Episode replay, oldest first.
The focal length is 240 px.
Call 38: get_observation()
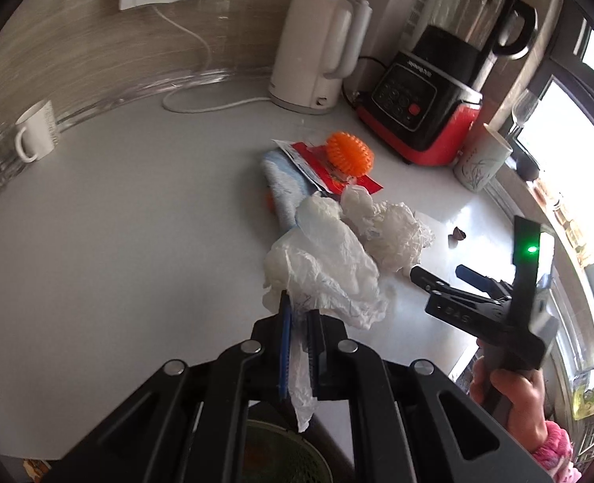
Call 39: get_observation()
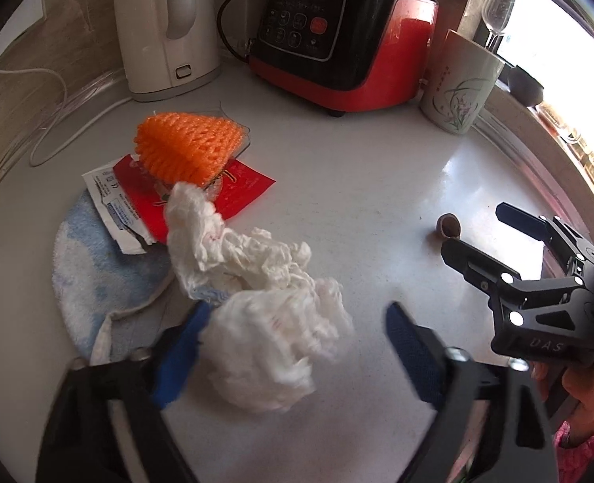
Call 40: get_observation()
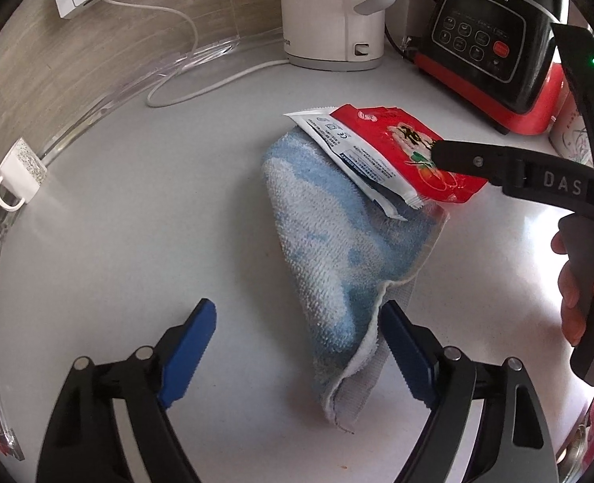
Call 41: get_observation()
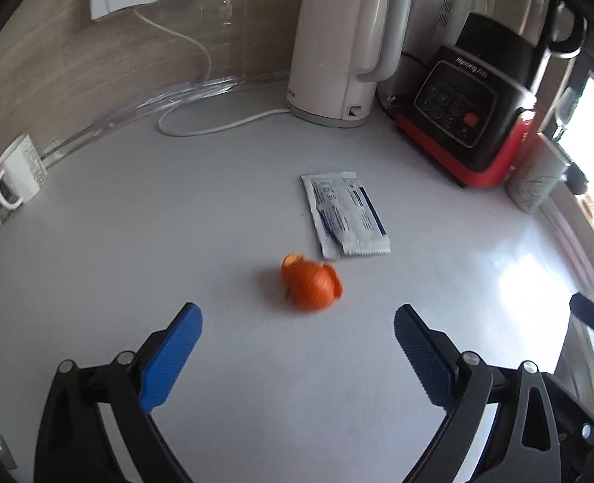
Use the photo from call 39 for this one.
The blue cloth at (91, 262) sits 111mm from the camera.
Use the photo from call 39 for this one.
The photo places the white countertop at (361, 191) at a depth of 190mm.
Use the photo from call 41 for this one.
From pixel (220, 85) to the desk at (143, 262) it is 379mm.
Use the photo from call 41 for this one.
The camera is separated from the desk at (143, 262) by 189mm.
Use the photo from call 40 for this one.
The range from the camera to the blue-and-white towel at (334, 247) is 106mm.
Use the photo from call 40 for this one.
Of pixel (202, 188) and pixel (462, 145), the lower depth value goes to pixel (462, 145).
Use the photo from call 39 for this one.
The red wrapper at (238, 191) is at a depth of 173mm.
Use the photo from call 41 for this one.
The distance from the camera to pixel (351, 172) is 283mm.
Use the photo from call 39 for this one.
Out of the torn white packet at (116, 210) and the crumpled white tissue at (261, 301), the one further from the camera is the torn white packet.
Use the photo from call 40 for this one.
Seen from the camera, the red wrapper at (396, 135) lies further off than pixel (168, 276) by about 22mm.
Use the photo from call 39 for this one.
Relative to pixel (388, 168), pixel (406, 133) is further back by 36mm.
